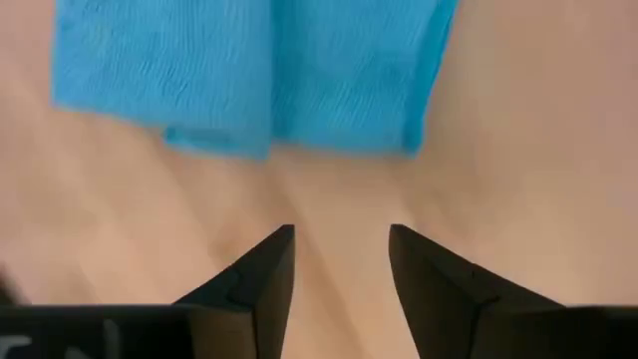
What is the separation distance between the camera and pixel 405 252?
9.1 cm

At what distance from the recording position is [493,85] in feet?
0.379

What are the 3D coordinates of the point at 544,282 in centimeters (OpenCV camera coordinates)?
(9.2, 4.1, 13.0)

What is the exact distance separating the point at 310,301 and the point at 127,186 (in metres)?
0.110

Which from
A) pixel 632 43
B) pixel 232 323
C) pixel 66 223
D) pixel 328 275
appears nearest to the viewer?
pixel 232 323

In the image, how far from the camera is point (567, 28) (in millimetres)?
106

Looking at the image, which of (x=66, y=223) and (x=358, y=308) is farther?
(x=66, y=223)

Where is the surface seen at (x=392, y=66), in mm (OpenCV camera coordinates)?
(26, -41, 114)

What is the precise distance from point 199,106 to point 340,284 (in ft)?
0.325

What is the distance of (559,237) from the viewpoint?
0.407ft

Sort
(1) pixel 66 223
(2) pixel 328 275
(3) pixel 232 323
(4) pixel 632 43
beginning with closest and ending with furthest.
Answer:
(3) pixel 232 323 < (4) pixel 632 43 < (2) pixel 328 275 < (1) pixel 66 223

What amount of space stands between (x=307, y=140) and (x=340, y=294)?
0.076m

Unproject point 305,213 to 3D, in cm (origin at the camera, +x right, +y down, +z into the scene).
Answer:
(-0.5, 1.5, 14.6)

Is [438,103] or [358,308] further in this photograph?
[358,308]

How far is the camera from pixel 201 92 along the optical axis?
11.4 centimetres

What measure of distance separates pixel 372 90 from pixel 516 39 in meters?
0.052

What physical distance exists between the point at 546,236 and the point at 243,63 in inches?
5.19

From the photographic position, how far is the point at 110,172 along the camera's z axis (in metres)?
0.165

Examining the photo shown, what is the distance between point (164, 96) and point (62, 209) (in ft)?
0.390

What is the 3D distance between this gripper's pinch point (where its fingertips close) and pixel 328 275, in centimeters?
5.0

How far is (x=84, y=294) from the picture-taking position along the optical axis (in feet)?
0.638

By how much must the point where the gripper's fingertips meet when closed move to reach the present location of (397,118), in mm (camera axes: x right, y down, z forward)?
(19, -41, 8)

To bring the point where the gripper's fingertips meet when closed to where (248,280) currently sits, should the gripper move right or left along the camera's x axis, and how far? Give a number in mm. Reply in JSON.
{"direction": "left", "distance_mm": 25}

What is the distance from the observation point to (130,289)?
184 millimetres

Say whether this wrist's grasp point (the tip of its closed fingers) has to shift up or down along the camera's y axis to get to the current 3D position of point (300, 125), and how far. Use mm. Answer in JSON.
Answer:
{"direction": "up", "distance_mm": 40}

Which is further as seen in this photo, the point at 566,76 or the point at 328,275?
the point at 328,275

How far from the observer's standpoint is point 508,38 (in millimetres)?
111
